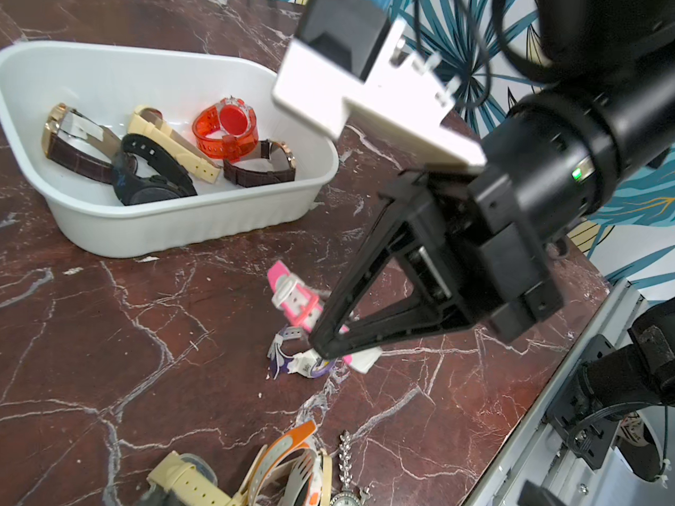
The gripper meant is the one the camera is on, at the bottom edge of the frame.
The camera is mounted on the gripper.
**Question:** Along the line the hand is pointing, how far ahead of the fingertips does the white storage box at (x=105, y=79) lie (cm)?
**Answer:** 28.8 cm.

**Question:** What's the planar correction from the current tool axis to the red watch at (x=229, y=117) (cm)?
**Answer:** Left by 12.2 cm, up by 8.0 cm.

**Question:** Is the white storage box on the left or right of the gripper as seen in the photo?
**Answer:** Left.

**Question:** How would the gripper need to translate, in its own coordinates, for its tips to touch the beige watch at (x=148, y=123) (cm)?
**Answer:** Left by 17.2 cm, up by 7.7 cm, forward by 27.7 cm.

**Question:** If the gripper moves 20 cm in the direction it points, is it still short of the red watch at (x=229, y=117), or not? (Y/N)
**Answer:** Y.

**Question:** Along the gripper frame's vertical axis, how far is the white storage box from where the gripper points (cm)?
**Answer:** Up by 10.8 cm.

